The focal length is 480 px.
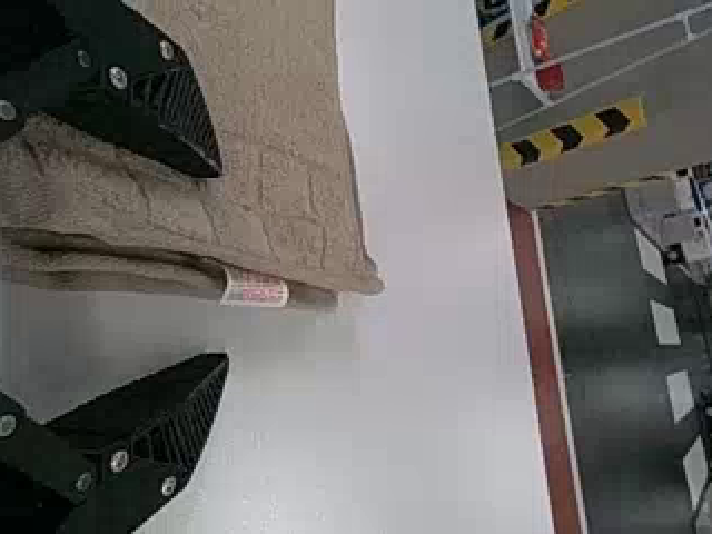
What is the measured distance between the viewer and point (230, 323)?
8.37 inches

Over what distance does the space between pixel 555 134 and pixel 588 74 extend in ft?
0.892

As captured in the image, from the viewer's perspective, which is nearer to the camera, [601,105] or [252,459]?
[252,459]

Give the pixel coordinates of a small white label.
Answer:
(256, 290)

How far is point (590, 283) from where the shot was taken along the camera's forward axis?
3759 mm

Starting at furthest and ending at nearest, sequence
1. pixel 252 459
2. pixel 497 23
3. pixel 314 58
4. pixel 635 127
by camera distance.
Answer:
pixel 497 23 > pixel 635 127 > pixel 314 58 > pixel 252 459

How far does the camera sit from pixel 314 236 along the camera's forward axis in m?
0.243

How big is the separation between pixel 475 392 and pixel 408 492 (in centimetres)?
10.2

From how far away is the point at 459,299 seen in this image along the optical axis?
0.360 m

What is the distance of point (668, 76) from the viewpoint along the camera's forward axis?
5.637 ft

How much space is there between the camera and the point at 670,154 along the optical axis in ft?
7.005

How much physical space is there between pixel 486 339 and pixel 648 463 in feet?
15.342

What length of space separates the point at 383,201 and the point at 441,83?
161 mm

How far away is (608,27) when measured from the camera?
1.912m

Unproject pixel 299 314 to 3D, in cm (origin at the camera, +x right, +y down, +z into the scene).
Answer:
(-2.7, 2.4, 24.2)

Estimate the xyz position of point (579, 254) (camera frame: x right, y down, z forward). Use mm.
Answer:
(1786, -98, 3698)

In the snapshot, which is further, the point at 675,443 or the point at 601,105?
the point at 675,443

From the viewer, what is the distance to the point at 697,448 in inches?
241.19
